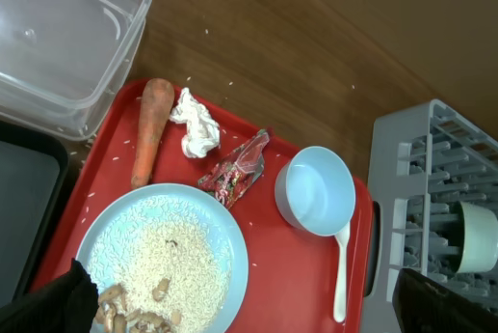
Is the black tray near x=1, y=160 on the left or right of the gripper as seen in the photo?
Left.
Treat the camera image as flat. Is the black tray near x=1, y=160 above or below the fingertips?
Above.
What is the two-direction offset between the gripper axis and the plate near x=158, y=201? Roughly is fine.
Left 10 cm / down 11 cm.
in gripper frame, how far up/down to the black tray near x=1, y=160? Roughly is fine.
Down 5 cm.
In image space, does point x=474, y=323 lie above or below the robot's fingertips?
Below.
